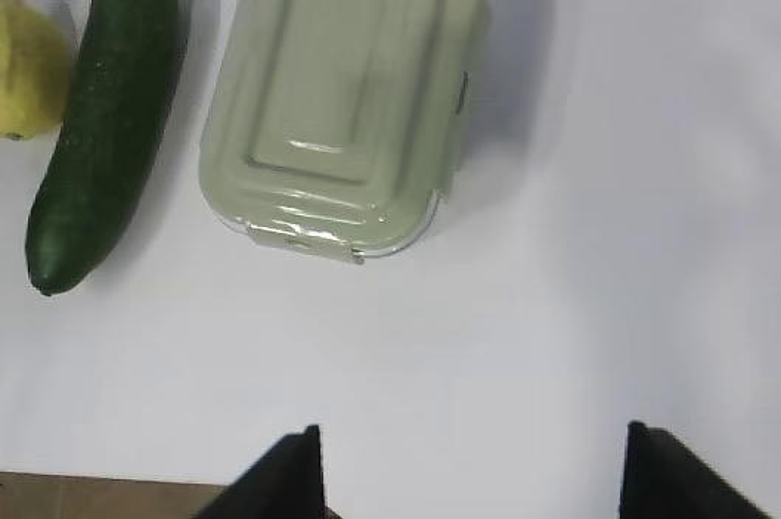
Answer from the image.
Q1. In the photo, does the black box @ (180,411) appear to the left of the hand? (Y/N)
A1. I can't spot any black box.

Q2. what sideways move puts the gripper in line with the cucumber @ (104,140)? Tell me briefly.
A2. Should be 6 inches to the left.

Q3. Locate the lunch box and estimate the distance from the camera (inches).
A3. (347,124), 11 inches

